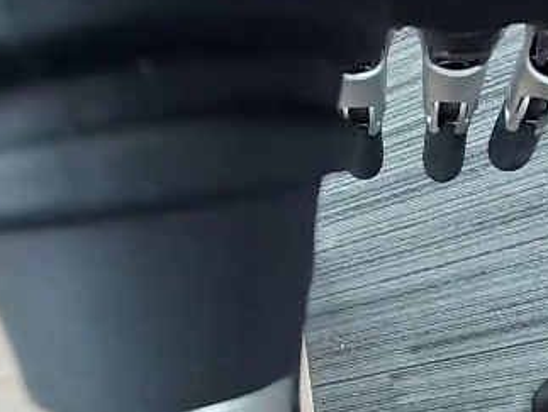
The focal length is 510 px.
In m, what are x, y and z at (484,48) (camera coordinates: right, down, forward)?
(0.050, -0.038, 0.123)

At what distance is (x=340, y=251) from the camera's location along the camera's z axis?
71.4 centimetres

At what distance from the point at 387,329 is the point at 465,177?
0.733 feet

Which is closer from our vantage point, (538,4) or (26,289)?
(26,289)

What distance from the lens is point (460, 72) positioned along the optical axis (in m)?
0.15

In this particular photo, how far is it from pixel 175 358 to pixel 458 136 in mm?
172

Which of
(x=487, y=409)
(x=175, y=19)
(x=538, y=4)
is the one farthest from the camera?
(x=487, y=409)

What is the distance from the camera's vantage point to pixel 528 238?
578mm

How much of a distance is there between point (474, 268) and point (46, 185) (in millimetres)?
616

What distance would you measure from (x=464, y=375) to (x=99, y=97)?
1.995 feet

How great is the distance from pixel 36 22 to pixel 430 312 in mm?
623

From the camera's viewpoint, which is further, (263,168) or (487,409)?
(487,409)

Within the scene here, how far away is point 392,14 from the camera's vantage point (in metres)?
0.07

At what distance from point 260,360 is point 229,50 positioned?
0.03 metres

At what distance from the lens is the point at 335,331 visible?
68.1 centimetres

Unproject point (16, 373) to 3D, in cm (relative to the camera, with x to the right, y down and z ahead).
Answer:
(-15.8, 10.5, 33.5)

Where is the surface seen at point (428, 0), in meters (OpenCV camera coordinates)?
(0.023, -0.030, 0.080)

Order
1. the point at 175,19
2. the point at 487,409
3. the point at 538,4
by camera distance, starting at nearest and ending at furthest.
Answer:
the point at 175,19 → the point at 538,4 → the point at 487,409

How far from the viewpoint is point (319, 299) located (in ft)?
2.33

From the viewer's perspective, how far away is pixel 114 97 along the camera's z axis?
0.168 feet

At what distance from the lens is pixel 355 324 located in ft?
2.19

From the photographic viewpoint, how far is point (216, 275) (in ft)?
0.18

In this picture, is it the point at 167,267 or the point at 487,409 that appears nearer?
the point at 167,267
